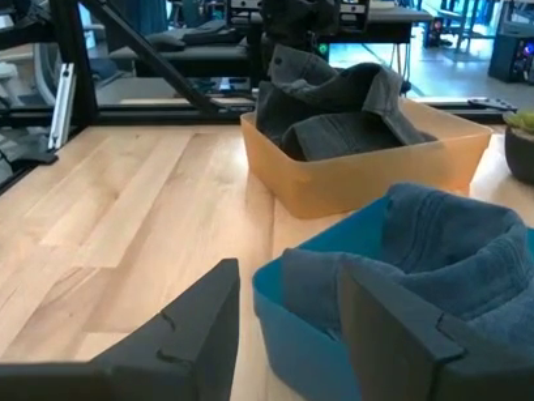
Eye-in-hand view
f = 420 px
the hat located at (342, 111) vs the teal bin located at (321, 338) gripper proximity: teal bin
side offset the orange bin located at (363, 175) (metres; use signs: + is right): 0.10
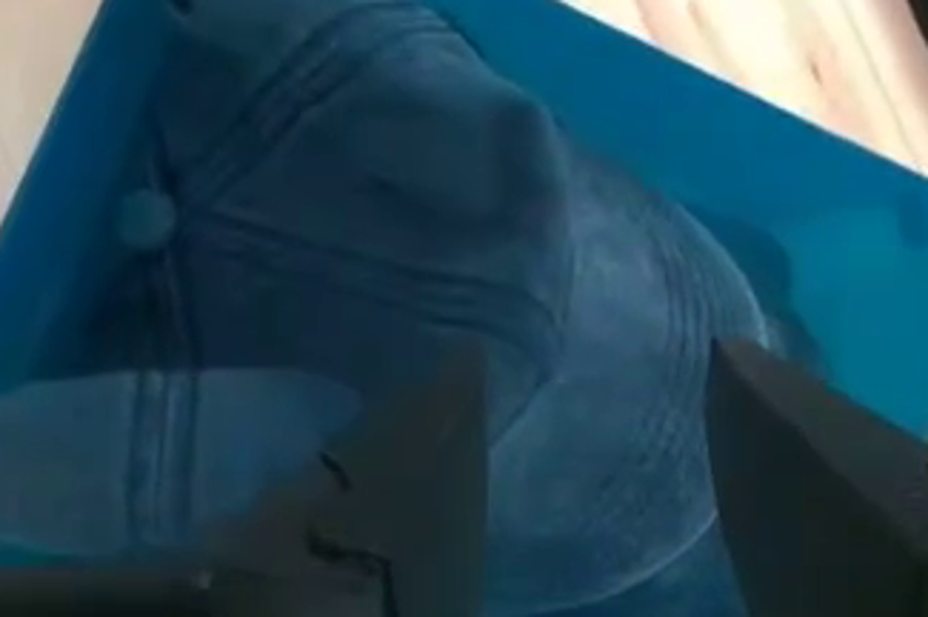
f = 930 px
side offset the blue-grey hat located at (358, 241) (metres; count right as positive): -0.05
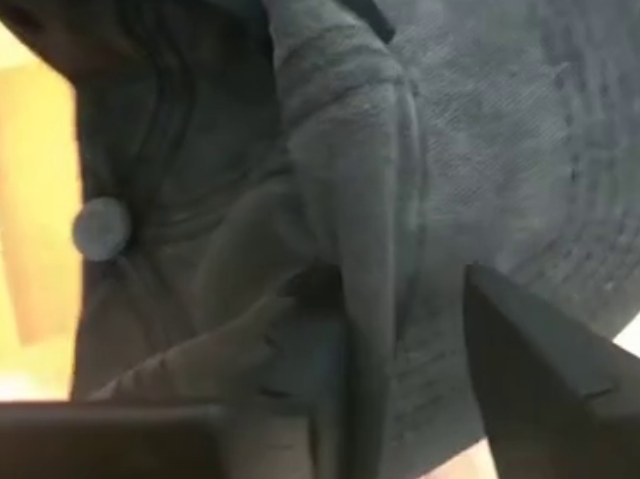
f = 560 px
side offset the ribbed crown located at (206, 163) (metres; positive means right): -0.05
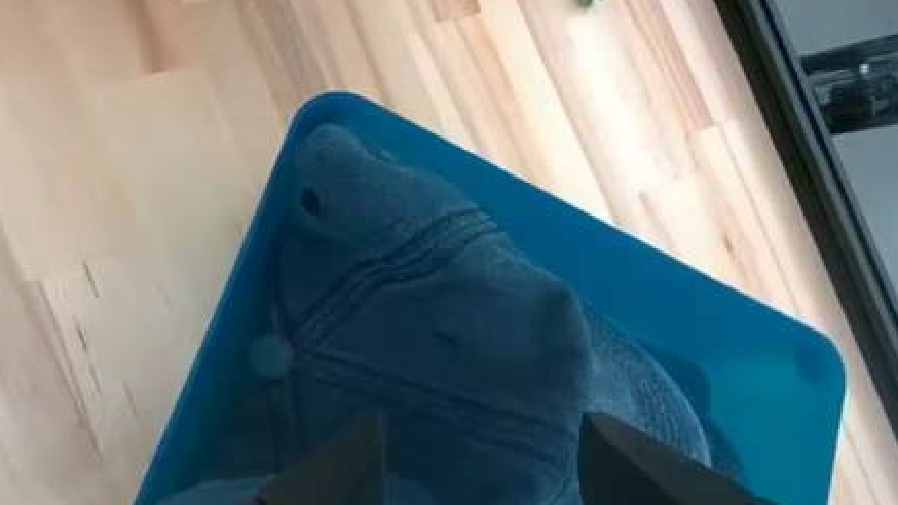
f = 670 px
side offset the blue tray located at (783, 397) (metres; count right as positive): 0.15
